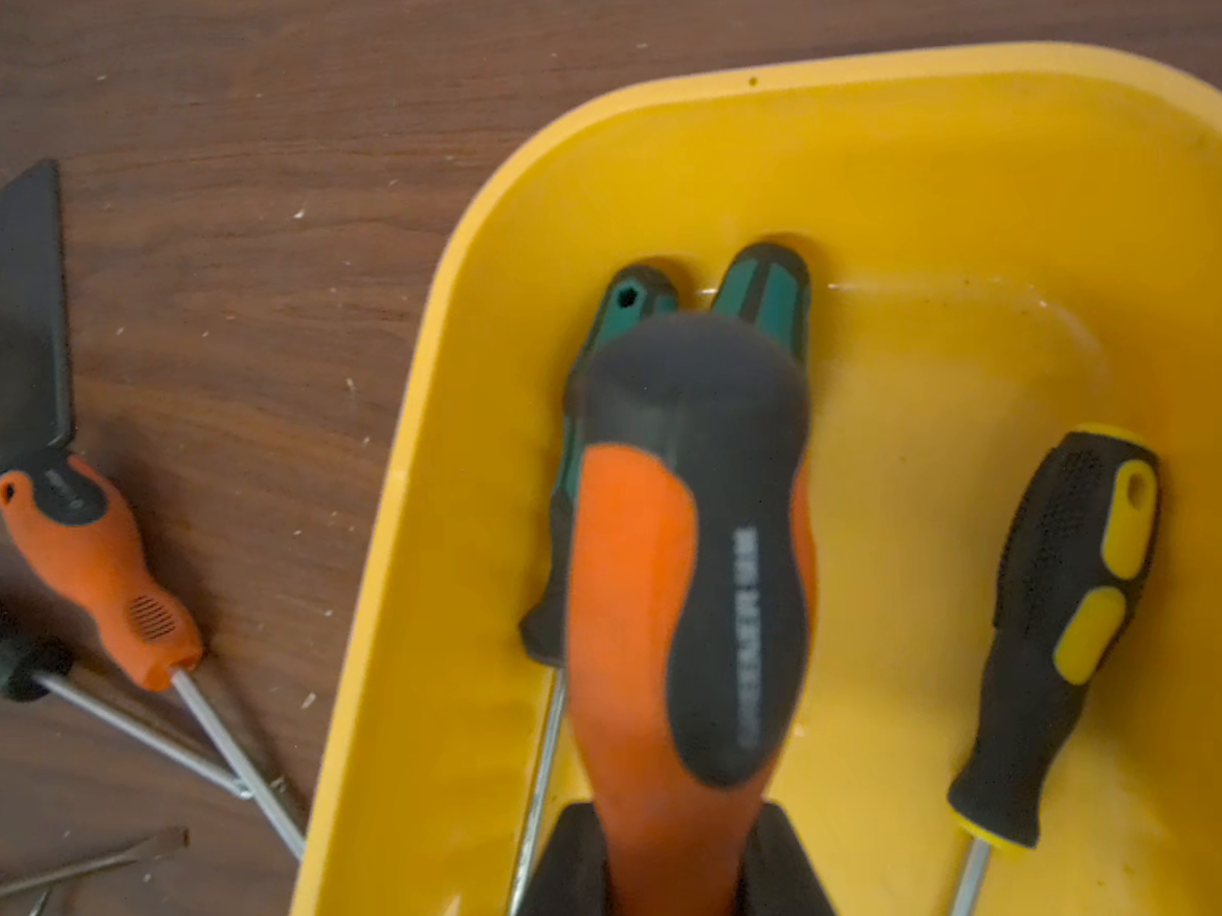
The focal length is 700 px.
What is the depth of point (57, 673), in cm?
24.9
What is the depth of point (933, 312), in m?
0.184
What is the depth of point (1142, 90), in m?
0.123
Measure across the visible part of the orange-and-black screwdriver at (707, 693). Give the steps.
Real size ≈ 2.3 cm
Opposite edges: (571, 686), (798, 698)
Size in pixels = √((798 − 571)² + (698 − 686)²) = 227 px
